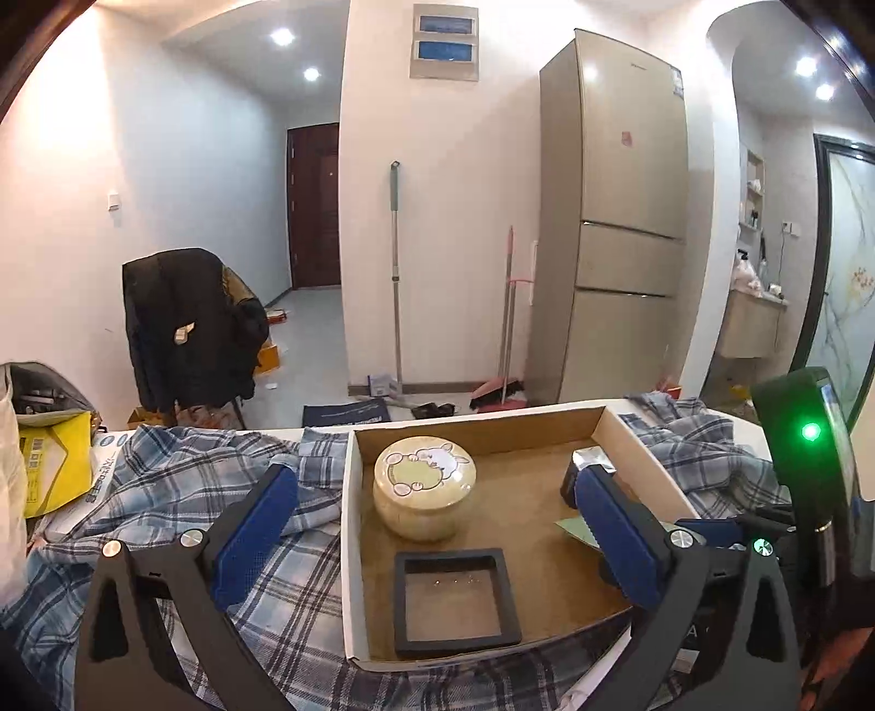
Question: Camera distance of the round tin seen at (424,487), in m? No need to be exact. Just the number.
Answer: 0.20

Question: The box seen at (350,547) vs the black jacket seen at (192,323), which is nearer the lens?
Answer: box

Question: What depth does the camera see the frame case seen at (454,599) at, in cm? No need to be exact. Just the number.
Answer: 17

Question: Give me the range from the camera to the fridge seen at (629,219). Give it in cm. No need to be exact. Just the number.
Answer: 101

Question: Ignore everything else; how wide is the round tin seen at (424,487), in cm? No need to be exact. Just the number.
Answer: 7

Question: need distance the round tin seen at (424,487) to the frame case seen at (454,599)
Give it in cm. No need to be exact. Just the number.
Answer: 8

